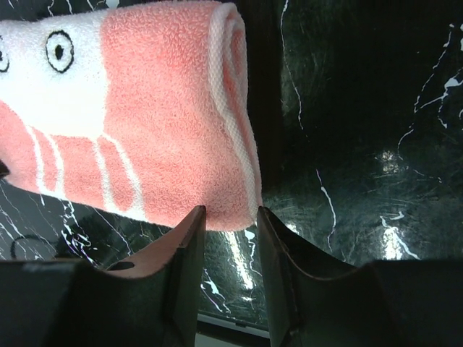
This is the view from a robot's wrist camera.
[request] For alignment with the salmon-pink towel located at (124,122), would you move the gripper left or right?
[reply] left
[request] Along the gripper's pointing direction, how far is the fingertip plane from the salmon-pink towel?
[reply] 3.1 cm
